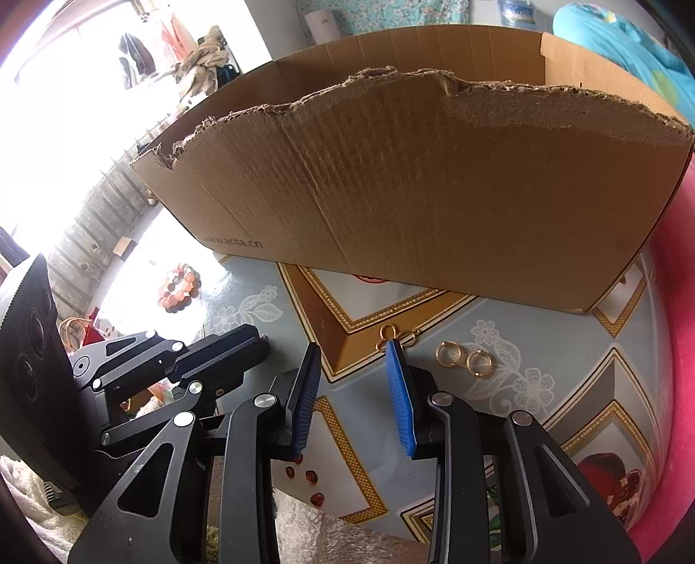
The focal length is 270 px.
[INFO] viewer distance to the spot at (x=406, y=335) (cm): 13.3
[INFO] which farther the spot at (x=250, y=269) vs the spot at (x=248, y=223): spot at (x=250, y=269)
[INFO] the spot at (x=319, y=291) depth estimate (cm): 16.3
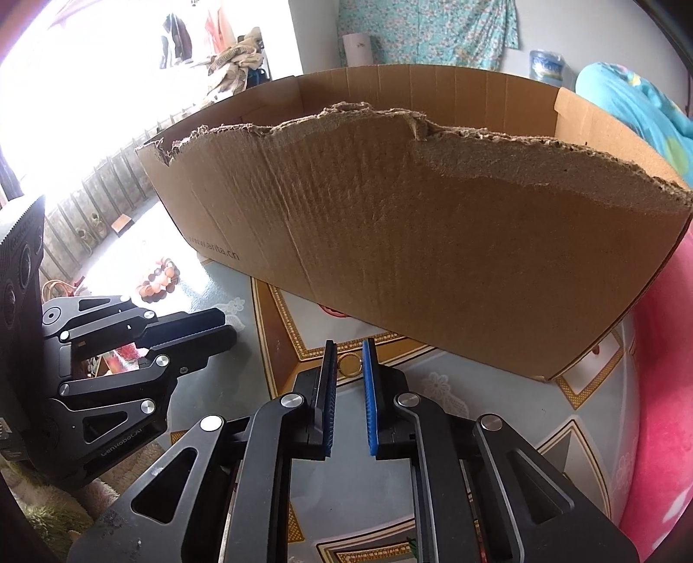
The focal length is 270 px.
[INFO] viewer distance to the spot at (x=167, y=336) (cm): 12.4
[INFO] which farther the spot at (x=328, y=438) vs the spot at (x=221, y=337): spot at (x=221, y=337)
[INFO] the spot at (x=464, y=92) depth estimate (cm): 18.8
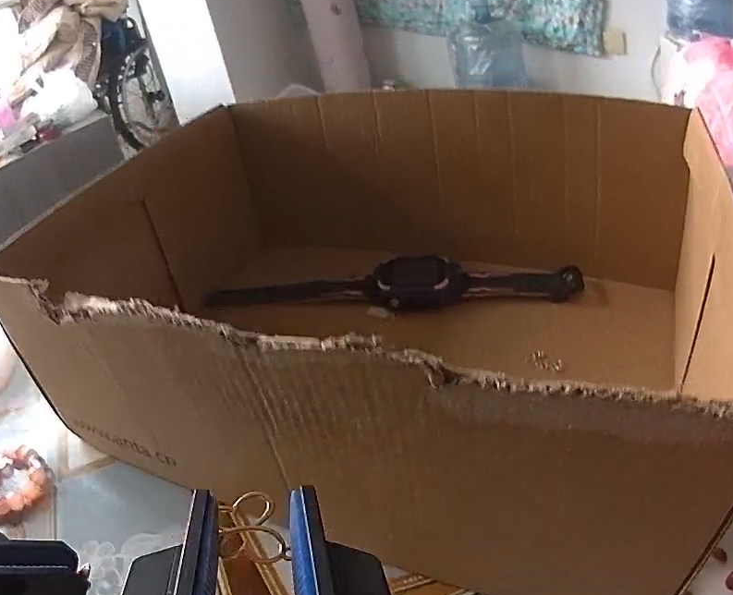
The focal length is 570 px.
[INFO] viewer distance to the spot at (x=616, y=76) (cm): 191.6
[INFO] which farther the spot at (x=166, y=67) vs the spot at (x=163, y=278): spot at (x=166, y=67)
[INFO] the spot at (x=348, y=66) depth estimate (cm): 205.0
